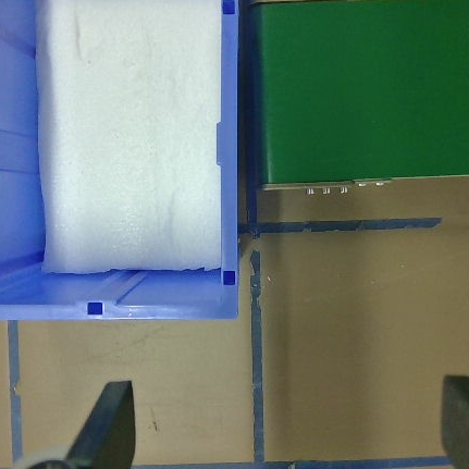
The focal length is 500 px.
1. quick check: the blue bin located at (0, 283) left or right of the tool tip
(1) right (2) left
(2)
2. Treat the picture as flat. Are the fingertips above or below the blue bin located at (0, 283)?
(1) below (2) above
(1)
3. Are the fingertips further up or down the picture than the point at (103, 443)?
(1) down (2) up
(2)
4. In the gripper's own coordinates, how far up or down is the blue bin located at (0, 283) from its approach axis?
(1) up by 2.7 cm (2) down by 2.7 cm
(2)
